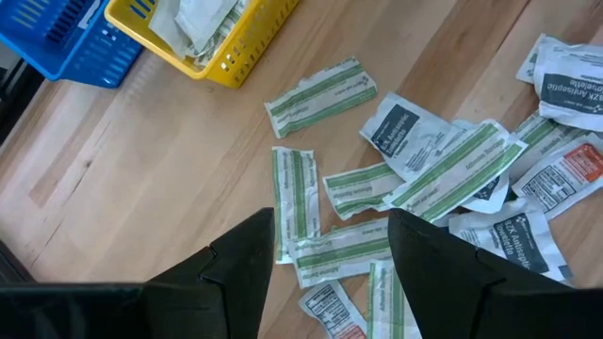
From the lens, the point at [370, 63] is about nine inches away.
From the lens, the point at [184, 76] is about eleven inches away.
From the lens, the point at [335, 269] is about eight inches away.
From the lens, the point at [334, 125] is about nine inches away.
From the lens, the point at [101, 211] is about eleven inches away.
